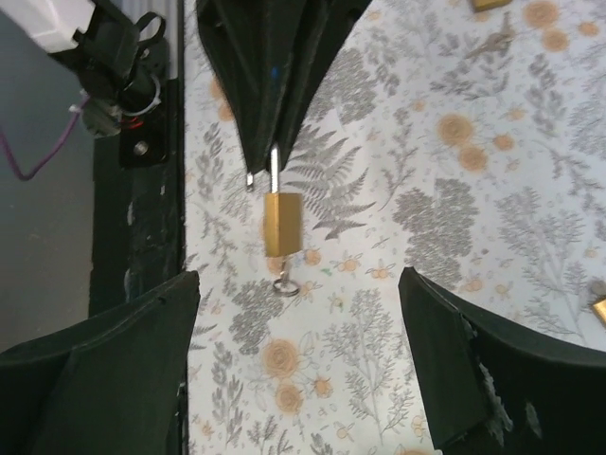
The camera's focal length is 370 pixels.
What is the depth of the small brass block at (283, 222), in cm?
17.9
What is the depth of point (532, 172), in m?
0.402
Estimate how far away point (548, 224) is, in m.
0.387
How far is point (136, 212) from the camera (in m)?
0.480
